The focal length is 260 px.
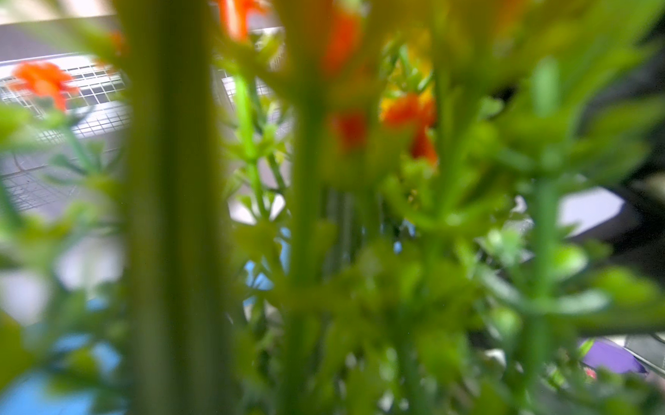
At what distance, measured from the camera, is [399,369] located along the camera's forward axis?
6.7 cm

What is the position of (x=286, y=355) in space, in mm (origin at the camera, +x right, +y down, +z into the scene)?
(-12, 37, 70)

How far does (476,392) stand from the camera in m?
0.07

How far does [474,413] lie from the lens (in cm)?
6.0

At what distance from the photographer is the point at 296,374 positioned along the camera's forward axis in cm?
7.0

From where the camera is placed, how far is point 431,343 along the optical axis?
6.5cm

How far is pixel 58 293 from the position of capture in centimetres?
8.1

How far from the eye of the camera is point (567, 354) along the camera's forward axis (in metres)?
0.07

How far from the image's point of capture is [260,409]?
6.3 cm

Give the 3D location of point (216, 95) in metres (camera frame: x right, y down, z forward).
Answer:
(-0.025, -0.023, 0.056)

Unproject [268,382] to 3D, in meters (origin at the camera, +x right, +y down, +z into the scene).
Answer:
(-0.017, 0.045, 0.070)

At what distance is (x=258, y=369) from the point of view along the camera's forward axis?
83 mm

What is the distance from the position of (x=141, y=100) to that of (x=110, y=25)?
0.01 m
